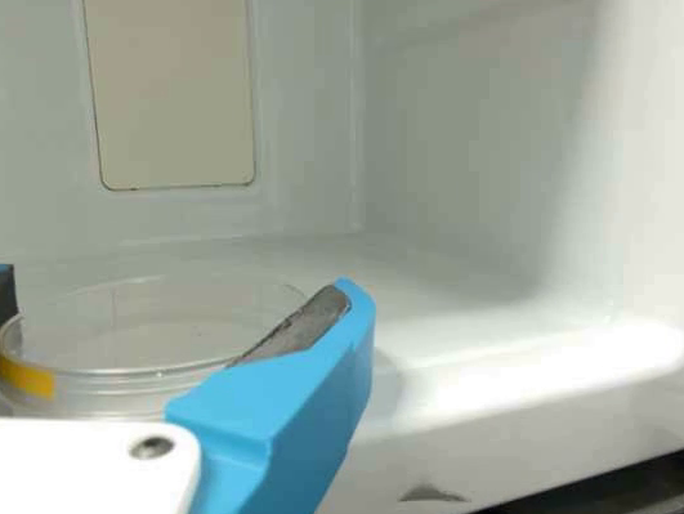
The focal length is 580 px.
Depth check: which is nearer the camera, point [256, 67] or point [675, 237]? point [675, 237]
Between point [653, 226] and point [308, 21], which is at greater depth? point [308, 21]
does point [179, 41] sit further than 130 millimetres away from the lens
Return a boolean. true
